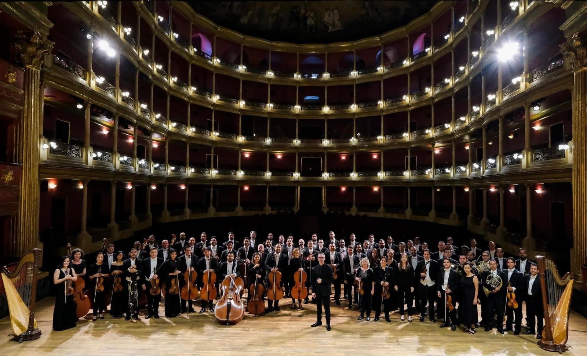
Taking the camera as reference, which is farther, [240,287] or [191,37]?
[191,37]

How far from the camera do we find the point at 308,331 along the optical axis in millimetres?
7613

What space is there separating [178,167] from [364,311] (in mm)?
17230

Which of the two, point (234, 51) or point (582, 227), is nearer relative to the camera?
point (582, 227)

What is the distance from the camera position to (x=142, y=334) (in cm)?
730

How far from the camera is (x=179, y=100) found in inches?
934

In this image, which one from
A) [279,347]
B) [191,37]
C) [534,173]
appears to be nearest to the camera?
[279,347]

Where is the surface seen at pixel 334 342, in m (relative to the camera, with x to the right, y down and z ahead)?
(0.94, 3.76, 7.07)

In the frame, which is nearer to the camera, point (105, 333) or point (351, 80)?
point (105, 333)

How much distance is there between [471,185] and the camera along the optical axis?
17984 millimetres

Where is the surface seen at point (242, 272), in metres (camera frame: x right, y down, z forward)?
(-1.49, 2.78, 9.05)

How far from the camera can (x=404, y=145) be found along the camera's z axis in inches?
960

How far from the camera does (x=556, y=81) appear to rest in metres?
10.8

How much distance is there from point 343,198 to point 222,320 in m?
21.3

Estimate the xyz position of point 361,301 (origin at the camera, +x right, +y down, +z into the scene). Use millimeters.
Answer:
(1920, 3472, 8719)

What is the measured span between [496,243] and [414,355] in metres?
11.0

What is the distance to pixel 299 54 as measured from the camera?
27625mm

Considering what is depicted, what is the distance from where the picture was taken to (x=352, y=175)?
1040 inches

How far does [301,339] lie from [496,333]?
472 cm

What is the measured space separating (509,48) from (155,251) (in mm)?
16019

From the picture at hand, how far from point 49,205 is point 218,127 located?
581 inches

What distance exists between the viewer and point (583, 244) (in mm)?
9039

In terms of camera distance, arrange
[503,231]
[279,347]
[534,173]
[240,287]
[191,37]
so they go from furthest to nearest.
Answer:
1. [191,37]
2. [503,231]
3. [534,173]
4. [240,287]
5. [279,347]
